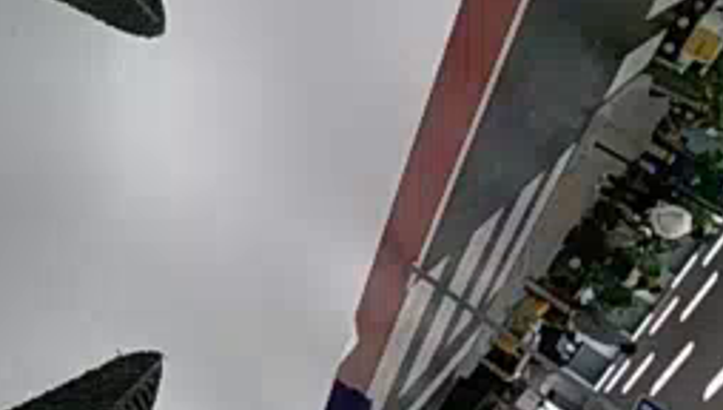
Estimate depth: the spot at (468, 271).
5.434 m.
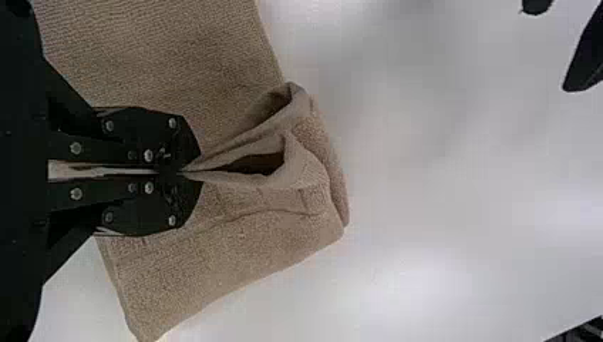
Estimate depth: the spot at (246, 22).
0.235 m.
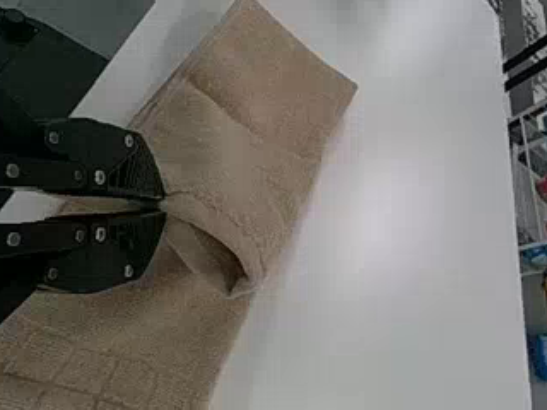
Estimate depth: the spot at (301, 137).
0.405 m.
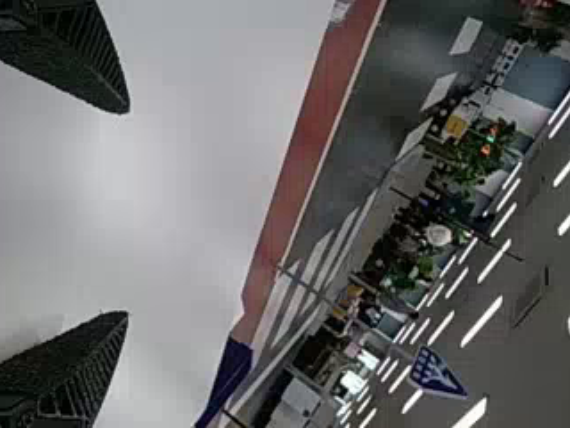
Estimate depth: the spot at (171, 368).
0.629 m.
